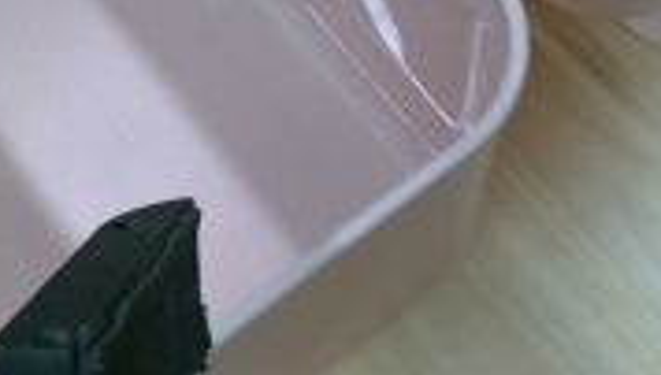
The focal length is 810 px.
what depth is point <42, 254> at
Roughly 10.7 inches.
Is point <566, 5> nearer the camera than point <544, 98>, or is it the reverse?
That's point <566, 5>.
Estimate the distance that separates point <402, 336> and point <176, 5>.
Best guess: 5.6 inches.
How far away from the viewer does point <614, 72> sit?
The camera is 10.5 inches from point <614, 72>.
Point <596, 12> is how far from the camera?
Point <596, 12> sits about 6.0 inches away.
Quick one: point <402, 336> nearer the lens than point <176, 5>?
Yes
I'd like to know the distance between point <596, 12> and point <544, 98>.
About 4.6 inches.
